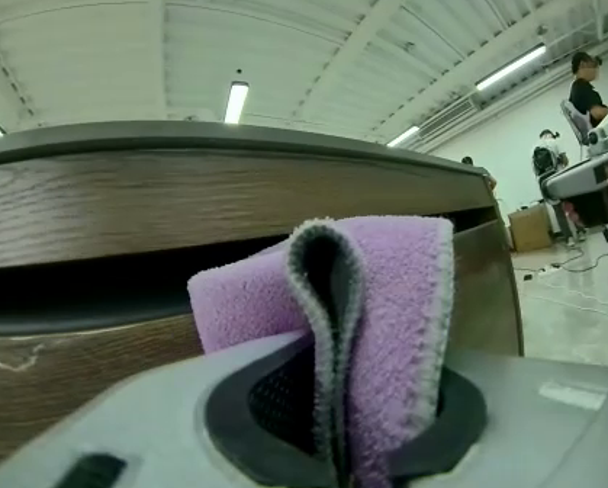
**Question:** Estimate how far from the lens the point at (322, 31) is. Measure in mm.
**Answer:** 1676 mm

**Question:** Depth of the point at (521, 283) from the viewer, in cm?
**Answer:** 146.5 cm

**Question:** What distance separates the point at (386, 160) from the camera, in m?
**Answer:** 0.156 m

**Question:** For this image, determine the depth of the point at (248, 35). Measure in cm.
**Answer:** 163.2 cm

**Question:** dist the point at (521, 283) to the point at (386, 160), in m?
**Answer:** 2.381 m

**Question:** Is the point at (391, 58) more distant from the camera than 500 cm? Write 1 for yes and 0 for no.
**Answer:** 0

